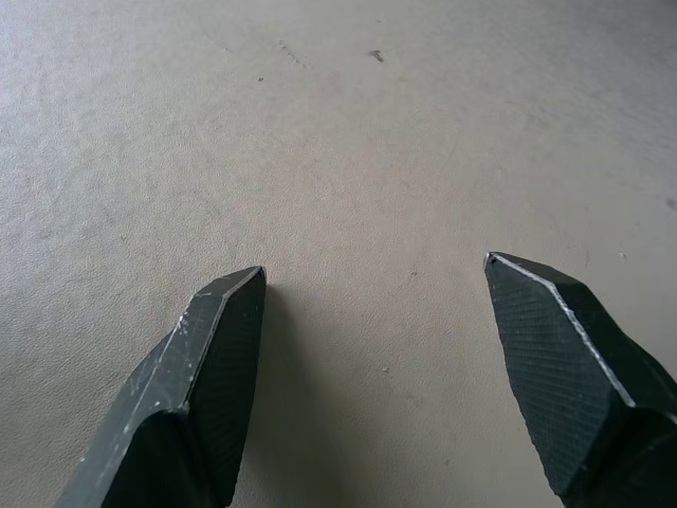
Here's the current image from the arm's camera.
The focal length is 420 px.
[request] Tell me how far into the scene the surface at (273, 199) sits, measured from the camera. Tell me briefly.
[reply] Roughly 118 millimeters.
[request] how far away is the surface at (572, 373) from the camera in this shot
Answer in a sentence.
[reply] That's 67 millimeters.
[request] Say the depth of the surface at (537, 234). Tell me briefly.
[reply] About 128 millimeters.
